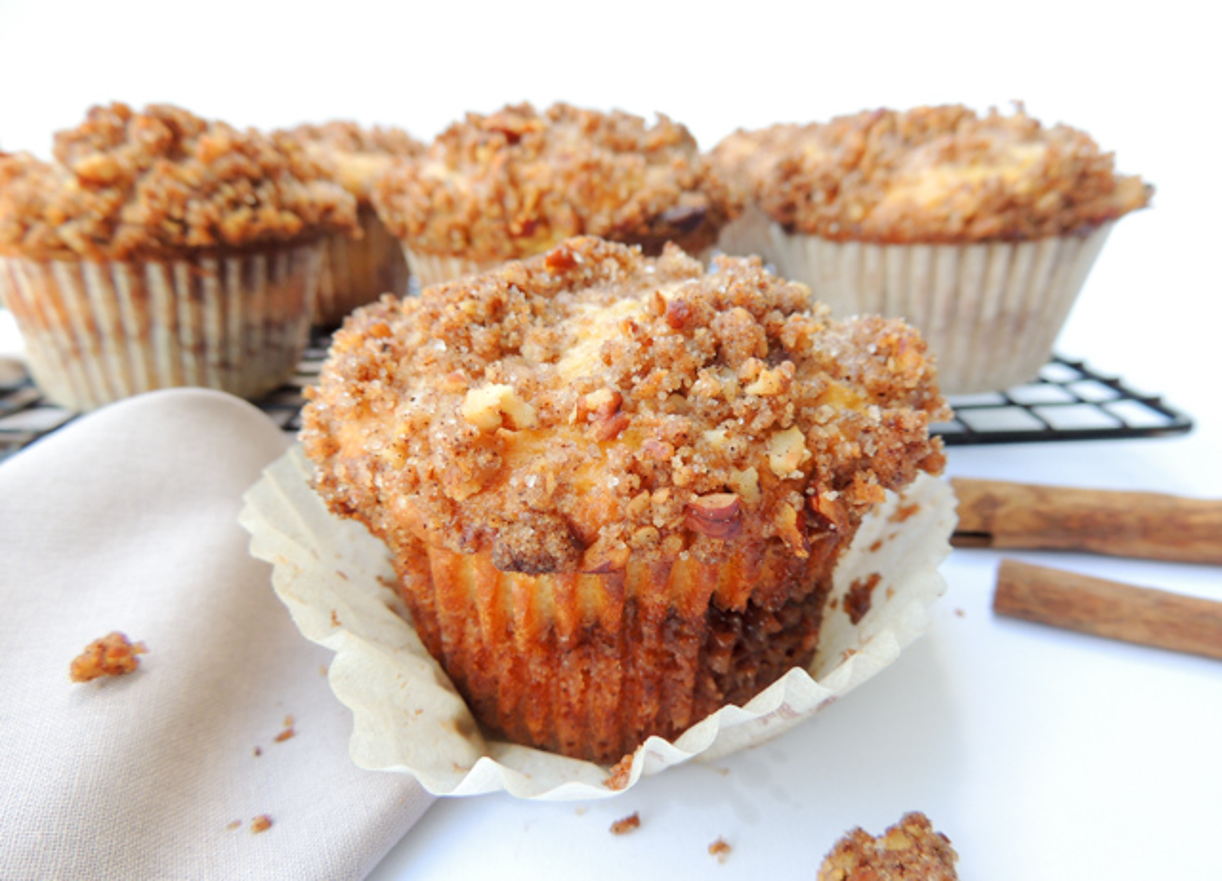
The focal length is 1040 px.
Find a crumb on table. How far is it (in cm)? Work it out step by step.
Position in the image: (107, 658)
Opposite edges: (71, 671), (144, 644)
Apparent span = sqrt((144 - 71)^2 + (671 - 644)^2) = 78 px
Physical span ≈ 1.1 cm
Depth = focal length * physical span / apparent span = 1040 * 1.1 / 78 = 14.7 cm
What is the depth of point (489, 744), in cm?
14.9
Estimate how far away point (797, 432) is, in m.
0.129
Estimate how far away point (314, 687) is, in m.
0.154
